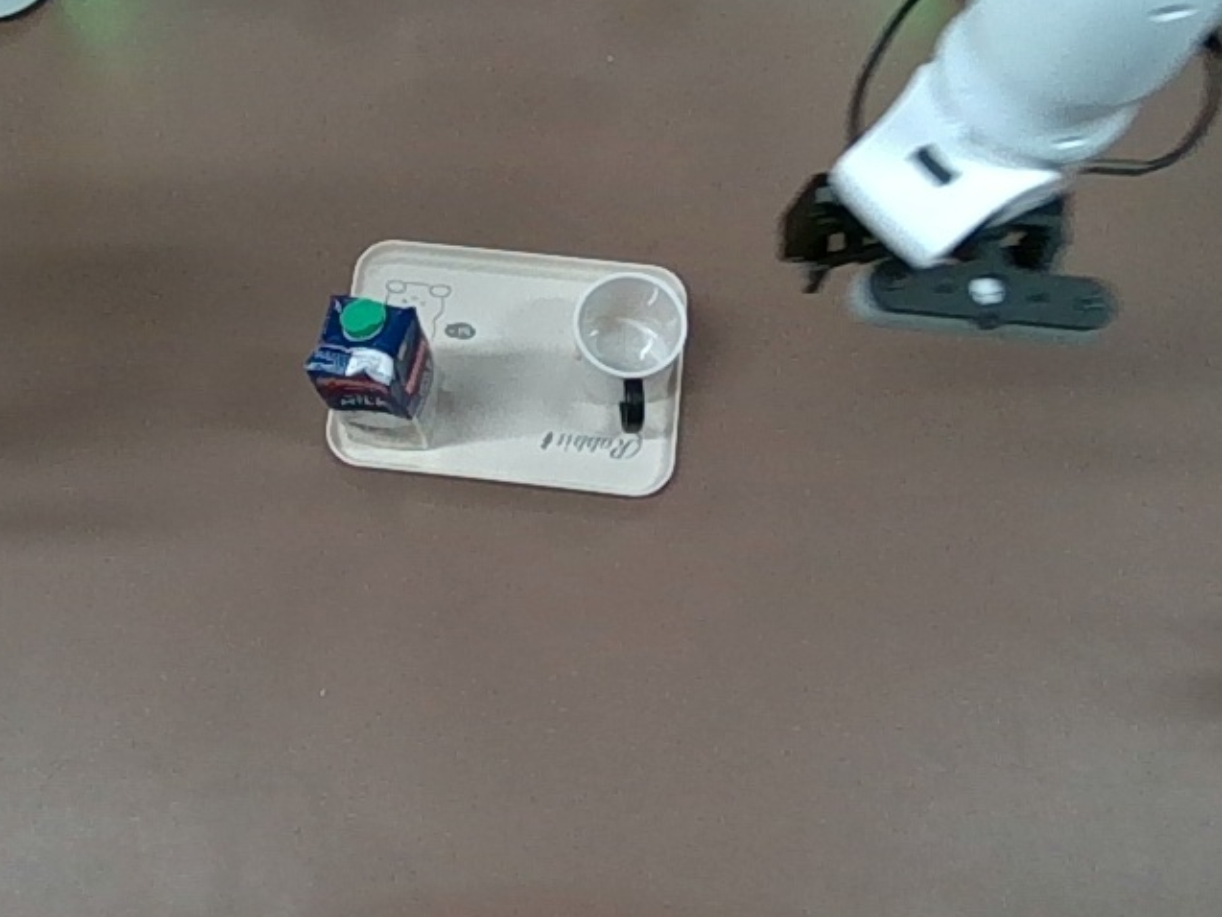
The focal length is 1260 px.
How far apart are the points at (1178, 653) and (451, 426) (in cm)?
63.4
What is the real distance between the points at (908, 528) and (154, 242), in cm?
73.1
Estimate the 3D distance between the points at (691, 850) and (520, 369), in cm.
43.0
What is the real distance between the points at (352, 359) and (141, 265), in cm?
37.0
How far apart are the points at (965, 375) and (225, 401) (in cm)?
66.3
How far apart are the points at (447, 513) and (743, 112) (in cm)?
49.0
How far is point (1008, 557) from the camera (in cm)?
106.9
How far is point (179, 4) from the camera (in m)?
1.287
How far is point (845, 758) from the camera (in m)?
1.013
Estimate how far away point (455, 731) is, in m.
1.028
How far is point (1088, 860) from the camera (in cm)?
98.6
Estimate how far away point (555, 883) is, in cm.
98.8
